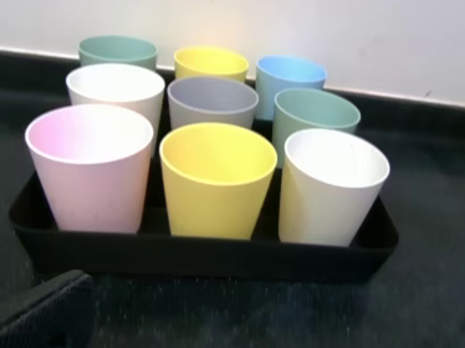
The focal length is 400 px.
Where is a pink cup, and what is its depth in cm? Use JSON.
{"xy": [90, 139], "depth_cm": 28.5}
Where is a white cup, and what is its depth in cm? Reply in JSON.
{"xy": [327, 214], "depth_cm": 26.5}
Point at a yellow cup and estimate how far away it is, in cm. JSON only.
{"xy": [216, 155], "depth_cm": 29.1}
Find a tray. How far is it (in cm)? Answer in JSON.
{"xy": [153, 252], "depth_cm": 26.4}
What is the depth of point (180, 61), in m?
0.41
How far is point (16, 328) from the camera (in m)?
0.07
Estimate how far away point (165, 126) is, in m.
0.37
